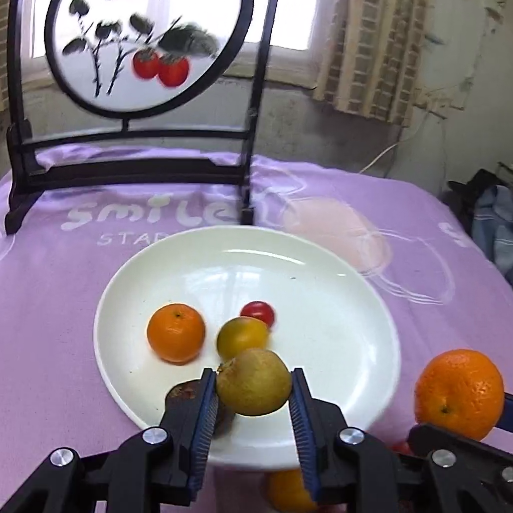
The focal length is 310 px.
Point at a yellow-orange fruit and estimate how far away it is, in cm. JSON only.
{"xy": [242, 336], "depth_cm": 22.6}
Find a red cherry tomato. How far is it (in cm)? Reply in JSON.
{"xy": [258, 312], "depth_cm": 25.8}
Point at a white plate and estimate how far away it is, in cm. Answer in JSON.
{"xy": [332, 284], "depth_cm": 32.1}
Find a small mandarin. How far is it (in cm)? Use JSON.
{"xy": [176, 332], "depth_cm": 21.8}
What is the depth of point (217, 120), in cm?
90.3
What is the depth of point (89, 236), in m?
0.333
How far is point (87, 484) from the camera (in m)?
0.062
